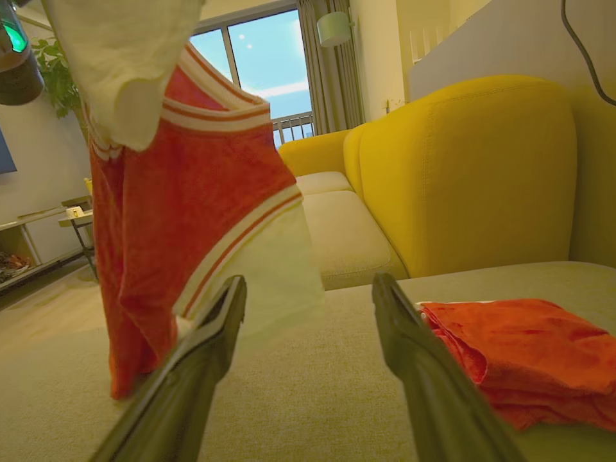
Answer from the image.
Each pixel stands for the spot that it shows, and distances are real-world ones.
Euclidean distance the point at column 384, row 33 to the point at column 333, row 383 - 228.5 cm.
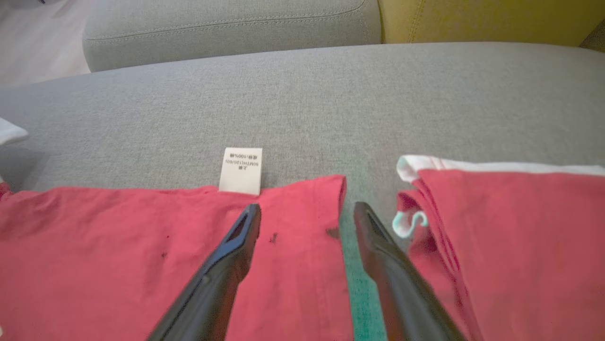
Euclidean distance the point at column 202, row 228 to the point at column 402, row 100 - 18.8 cm.
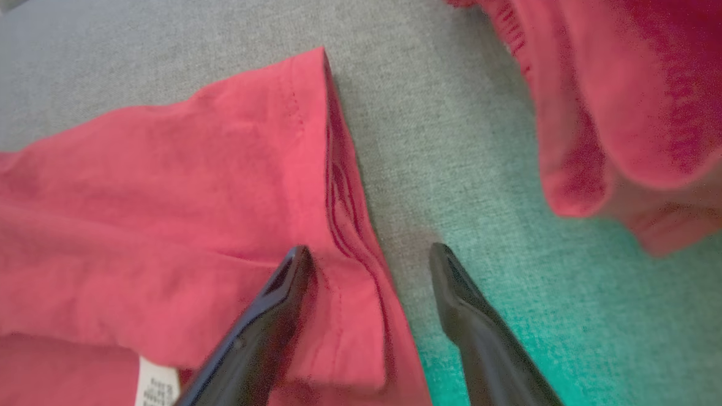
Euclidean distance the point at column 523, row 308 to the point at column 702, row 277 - 5.2 cm.
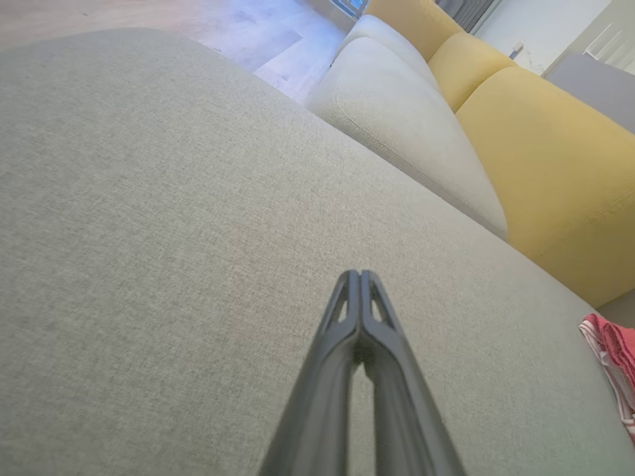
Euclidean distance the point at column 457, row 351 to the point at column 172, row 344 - 21.4 cm.
